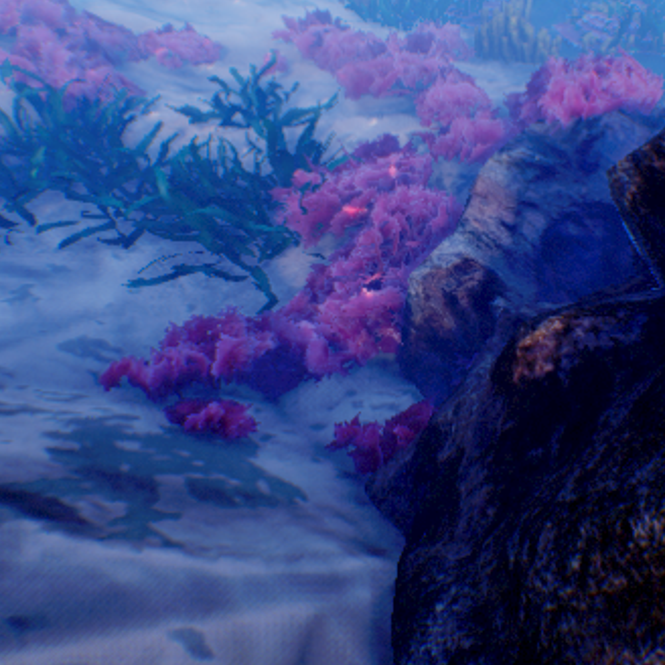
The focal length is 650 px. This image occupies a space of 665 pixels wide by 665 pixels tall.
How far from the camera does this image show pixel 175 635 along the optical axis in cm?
208

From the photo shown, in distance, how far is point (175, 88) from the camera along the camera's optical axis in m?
9.54

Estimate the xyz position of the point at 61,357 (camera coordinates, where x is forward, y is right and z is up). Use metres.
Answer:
(5.37, -2.01, -0.16)

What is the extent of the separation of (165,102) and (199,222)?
3561mm

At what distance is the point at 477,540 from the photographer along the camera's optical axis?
2.67m

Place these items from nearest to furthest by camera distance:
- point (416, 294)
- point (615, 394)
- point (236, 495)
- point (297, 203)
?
1. point (615, 394)
2. point (236, 495)
3. point (416, 294)
4. point (297, 203)

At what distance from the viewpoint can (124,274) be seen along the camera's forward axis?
674 centimetres

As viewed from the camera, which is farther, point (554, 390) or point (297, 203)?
point (297, 203)

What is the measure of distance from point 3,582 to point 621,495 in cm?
175

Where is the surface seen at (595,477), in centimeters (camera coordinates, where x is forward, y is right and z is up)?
(206, 86, -47)

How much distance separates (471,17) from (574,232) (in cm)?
897

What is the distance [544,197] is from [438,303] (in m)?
1.47

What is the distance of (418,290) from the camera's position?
505cm

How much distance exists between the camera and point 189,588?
2335 millimetres

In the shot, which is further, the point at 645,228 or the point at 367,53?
the point at 367,53

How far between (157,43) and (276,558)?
365 inches

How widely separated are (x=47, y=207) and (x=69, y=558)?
5827 mm

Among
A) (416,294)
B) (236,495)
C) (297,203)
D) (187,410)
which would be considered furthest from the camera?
(297,203)

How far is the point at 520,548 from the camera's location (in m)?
2.17

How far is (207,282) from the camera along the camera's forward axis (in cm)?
673

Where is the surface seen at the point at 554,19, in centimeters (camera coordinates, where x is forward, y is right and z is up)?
(1233, 459, 650)

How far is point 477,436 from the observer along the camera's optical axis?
3.19m

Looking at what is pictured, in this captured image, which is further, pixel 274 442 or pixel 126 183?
pixel 126 183
